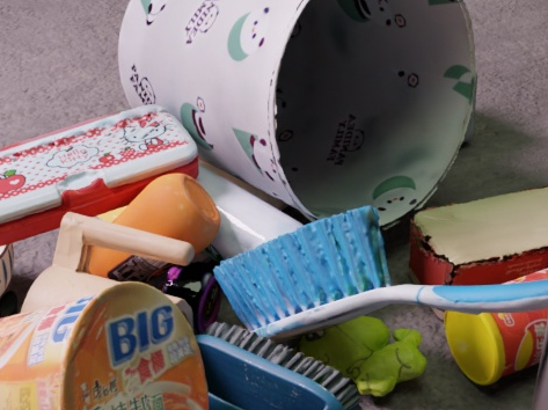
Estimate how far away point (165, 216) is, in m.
0.821
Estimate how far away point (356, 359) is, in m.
0.805
